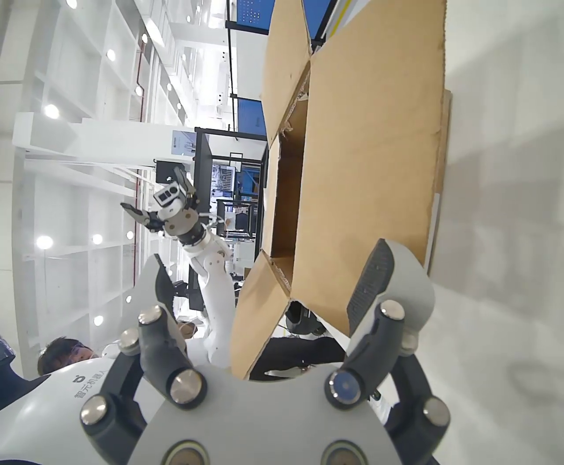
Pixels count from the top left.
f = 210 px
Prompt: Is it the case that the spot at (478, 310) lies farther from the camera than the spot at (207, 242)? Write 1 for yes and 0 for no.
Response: 0

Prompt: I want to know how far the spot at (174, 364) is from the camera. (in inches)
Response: 2.5

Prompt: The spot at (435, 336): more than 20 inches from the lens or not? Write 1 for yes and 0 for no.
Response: 0

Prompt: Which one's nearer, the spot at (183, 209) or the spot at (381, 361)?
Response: spot at (381, 361)

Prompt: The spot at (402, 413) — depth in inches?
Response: 2.8

